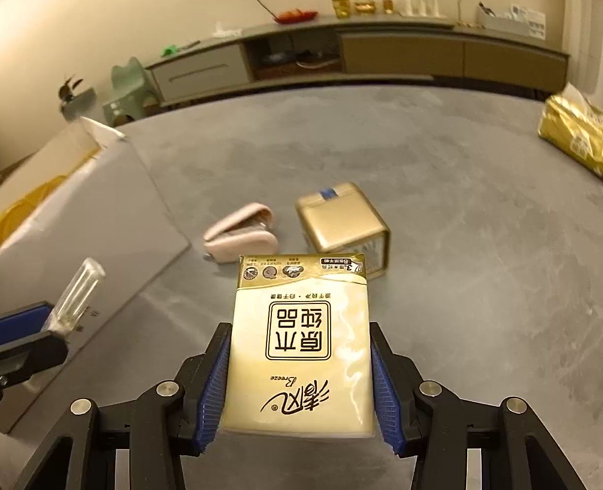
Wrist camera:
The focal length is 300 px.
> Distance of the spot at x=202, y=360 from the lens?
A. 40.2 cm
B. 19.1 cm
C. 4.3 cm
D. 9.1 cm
D
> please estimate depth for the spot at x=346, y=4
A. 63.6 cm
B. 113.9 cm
B
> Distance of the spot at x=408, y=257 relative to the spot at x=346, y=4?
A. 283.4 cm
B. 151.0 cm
B
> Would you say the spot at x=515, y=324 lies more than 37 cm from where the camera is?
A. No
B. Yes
A
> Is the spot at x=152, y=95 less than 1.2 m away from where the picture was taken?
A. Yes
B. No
B
